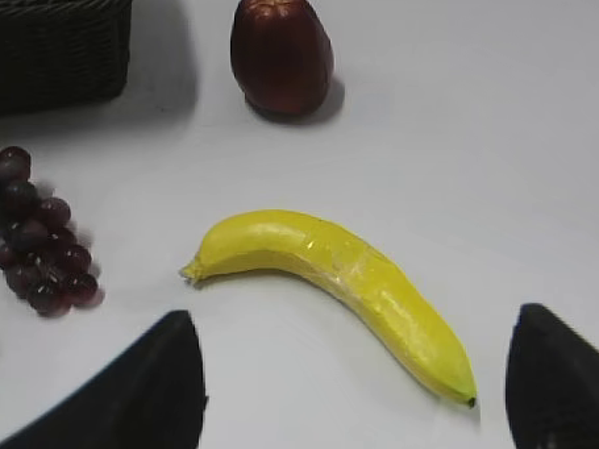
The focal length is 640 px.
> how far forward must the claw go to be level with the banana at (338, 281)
21.9 centimeters
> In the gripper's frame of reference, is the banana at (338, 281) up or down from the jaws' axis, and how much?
down by 10.5 centimeters
